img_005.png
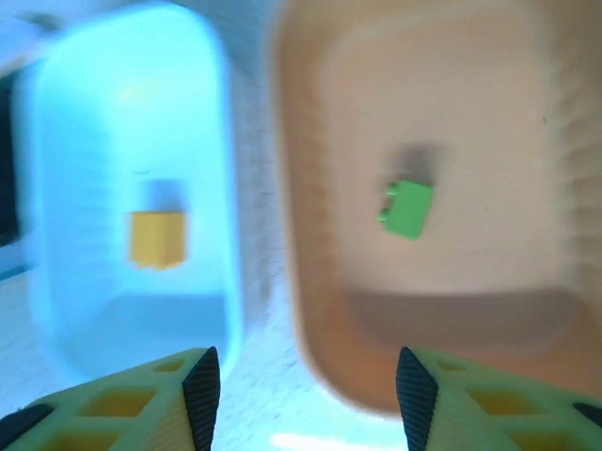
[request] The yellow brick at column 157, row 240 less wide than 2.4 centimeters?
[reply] No
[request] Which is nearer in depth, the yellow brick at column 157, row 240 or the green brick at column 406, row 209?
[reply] The green brick
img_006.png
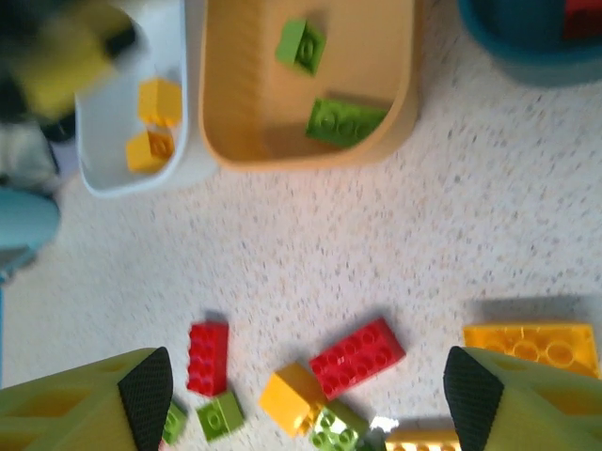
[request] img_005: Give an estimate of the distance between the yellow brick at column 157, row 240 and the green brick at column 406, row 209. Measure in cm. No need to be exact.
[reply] Approximately 18 centimeters
